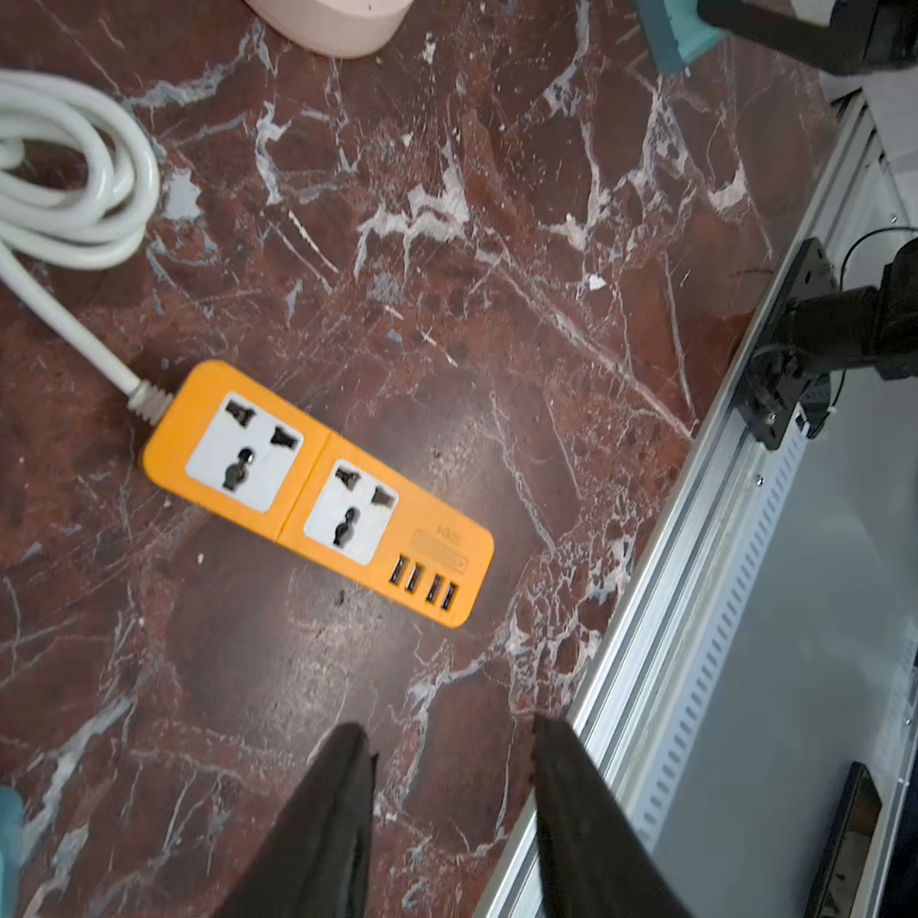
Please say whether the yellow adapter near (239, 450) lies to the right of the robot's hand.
no
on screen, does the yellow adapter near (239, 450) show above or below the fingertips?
above
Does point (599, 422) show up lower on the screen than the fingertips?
no
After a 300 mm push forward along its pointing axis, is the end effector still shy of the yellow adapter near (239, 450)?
no
